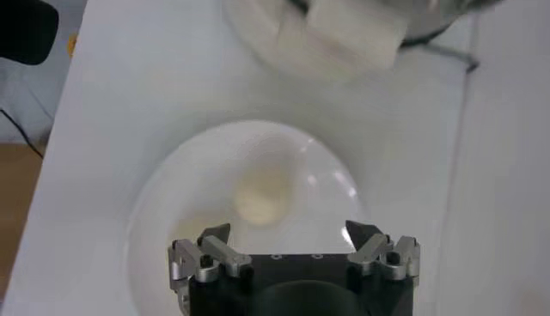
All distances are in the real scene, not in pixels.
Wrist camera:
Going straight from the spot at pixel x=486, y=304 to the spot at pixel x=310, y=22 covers 17.8 inches.
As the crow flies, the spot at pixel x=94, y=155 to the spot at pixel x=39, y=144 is 27.0 inches.
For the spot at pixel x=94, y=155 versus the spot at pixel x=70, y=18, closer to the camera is the spot at pixel x=94, y=155.
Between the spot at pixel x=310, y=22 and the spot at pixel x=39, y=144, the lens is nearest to the spot at pixel x=310, y=22.
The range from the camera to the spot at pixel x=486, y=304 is 15.8 inches.
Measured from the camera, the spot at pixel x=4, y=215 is 37.8 inches away.
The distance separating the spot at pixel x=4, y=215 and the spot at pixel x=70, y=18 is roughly 27.7 inches.
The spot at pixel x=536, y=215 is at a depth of 14.5 inches.
